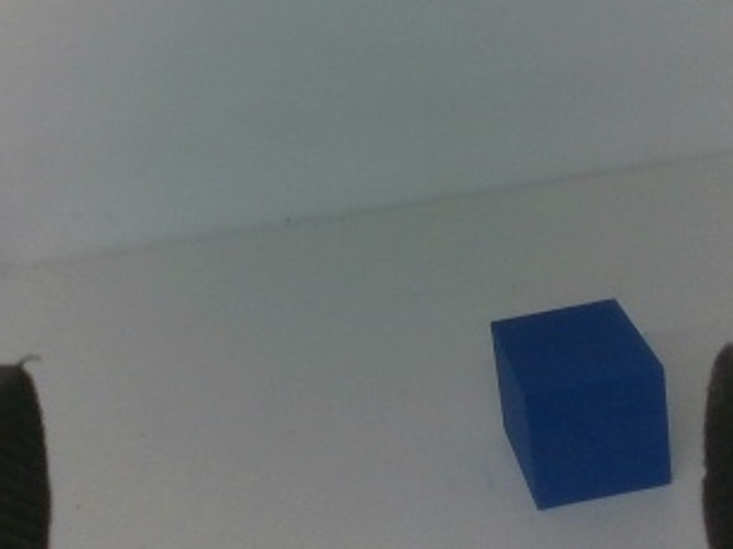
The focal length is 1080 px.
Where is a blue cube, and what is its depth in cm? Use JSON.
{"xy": [576, 363], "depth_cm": 38.4}
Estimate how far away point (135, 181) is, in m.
0.642
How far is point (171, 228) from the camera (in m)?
0.654
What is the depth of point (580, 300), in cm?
52.3
